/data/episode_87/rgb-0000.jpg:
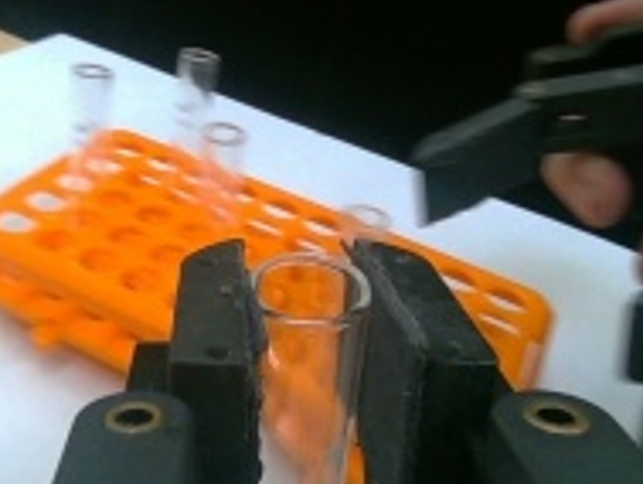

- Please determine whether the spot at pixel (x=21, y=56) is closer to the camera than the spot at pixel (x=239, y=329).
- no
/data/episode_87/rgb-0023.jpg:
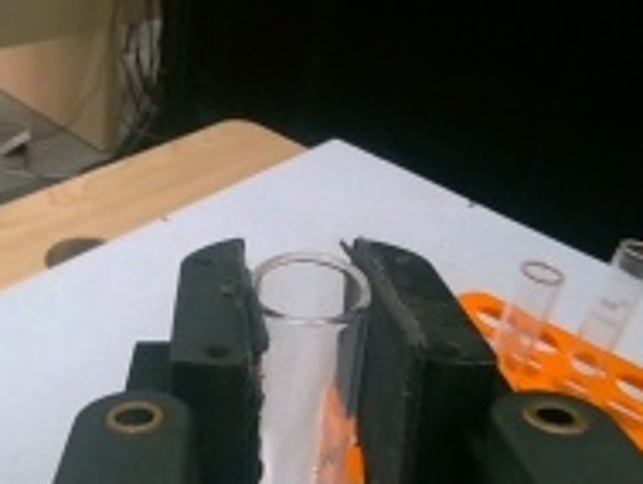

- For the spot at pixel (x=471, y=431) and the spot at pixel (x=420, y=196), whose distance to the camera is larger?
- The spot at pixel (x=420, y=196) is further.
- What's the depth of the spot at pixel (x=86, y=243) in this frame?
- The depth is 18.5 inches.
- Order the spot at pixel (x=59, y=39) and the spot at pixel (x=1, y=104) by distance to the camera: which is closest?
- Should be the spot at pixel (x=59, y=39).
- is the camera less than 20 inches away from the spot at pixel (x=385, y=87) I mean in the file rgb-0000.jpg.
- no
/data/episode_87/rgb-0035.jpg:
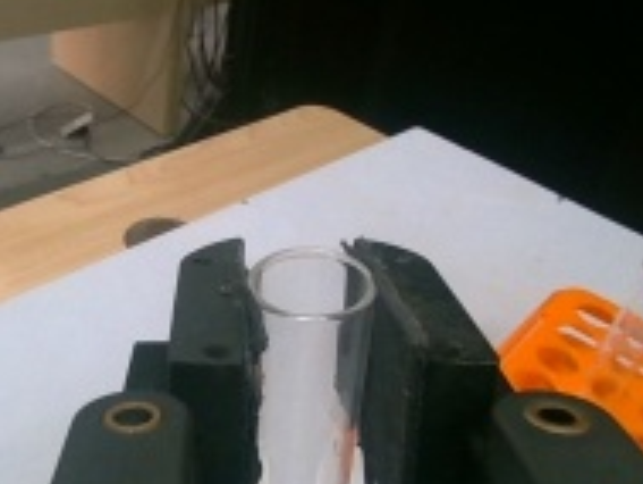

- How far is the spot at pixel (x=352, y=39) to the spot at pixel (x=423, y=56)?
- roughly 6.4 inches
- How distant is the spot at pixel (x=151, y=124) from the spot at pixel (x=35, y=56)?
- Somewhere around 23.9 inches.
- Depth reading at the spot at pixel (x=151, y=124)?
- 76.1 inches or so.
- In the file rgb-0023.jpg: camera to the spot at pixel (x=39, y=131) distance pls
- Around 77.2 inches.
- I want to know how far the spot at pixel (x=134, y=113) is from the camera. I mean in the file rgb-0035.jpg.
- About 77.7 inches.
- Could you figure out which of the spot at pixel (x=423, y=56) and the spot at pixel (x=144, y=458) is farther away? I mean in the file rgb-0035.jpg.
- The spot at pixel (x=423, y=56) is the more distant one.
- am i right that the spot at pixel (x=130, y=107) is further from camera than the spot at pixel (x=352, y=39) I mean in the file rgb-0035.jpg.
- yes
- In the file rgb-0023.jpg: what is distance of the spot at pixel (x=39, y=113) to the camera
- About 80.0 inches.
